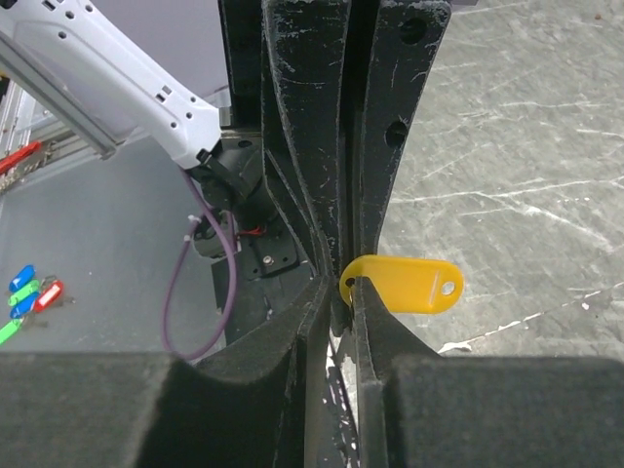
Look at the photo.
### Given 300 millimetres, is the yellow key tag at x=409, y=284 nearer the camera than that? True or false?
True.

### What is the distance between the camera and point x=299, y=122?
128 millimetres.

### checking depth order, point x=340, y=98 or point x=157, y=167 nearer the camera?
Point x=340, y=98.

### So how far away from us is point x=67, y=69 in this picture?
402 millimetres.

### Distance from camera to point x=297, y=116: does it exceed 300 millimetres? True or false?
False.

